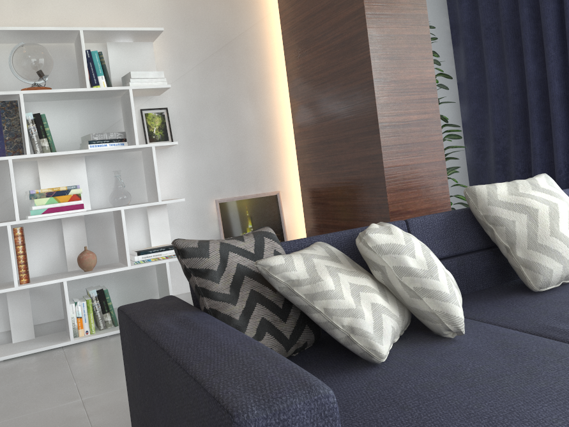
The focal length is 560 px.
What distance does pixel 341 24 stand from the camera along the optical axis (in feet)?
10.9

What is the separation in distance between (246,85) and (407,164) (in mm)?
1429

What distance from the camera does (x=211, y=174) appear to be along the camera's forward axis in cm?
394

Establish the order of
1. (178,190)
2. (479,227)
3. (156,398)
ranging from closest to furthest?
(156,398) → (479,227) → (178,190)

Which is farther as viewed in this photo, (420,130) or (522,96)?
(522,96)

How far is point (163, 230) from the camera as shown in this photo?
3766mm

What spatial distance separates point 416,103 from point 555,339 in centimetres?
198

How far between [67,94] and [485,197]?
245 cm

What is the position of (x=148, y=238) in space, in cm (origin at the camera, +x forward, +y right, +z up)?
(376, -90, -16)

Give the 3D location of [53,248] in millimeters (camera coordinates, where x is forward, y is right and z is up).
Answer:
(3508, -1420, -215)

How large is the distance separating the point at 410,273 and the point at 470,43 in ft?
11.5

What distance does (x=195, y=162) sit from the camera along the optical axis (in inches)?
153

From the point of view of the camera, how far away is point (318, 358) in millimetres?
1582

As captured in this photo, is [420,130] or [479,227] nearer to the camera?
[479,227]

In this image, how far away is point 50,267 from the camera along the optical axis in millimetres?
3504

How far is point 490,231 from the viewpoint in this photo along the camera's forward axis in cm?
208

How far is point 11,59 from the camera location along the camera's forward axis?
338cm

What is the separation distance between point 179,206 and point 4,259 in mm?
1096

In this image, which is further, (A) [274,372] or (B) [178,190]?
(B) [178,190]

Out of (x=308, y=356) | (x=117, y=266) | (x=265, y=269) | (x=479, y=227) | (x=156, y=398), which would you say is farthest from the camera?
(x=117, y=266)

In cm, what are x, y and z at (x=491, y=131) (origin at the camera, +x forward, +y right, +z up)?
(448, 166, 66)

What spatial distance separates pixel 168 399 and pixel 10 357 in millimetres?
2323

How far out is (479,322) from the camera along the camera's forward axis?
5.78 ft
